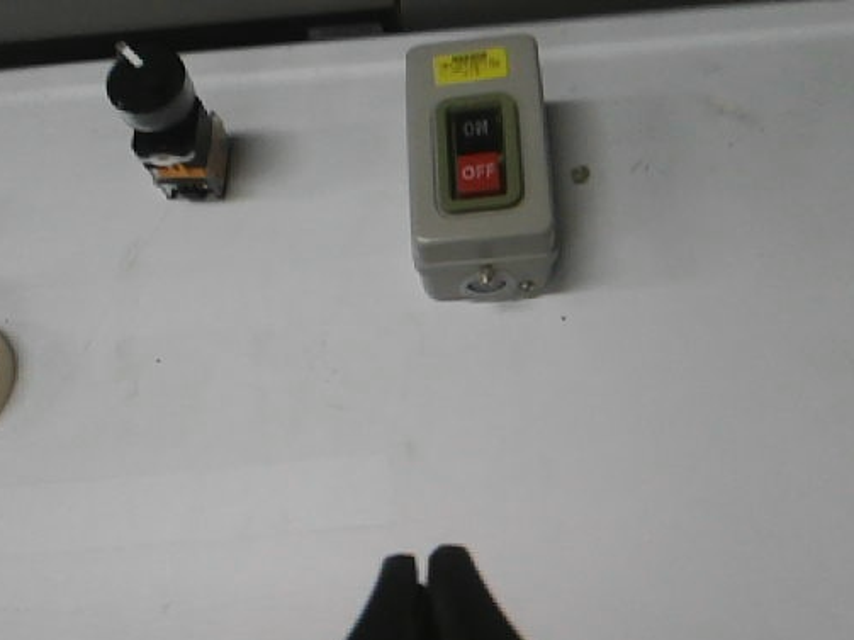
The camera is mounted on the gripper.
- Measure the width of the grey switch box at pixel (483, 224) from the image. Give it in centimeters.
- approximately 5.7 centimeters
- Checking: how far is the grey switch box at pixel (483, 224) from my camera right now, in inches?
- approximately 13.1 inches
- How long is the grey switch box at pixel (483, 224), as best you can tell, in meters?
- approximately 0.112 meters
